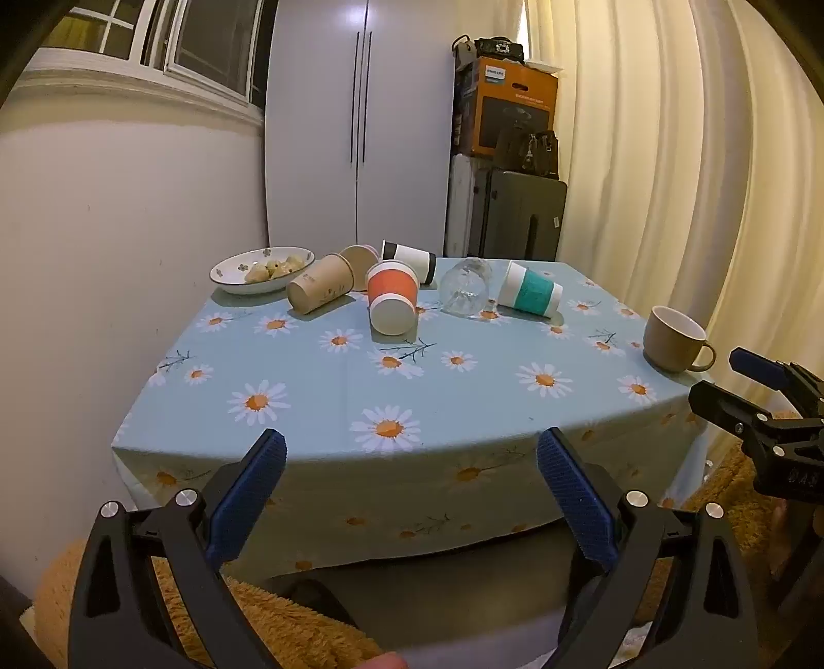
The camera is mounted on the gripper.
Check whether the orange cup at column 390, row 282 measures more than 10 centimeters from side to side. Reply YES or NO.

NO.

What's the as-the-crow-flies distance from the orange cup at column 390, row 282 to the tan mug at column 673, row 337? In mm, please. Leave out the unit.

388

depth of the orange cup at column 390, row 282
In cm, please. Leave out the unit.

39.3

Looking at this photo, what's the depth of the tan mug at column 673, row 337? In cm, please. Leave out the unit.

31.8

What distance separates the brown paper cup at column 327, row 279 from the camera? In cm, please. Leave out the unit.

42.9

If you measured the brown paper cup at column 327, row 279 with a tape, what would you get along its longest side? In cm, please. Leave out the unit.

10.3

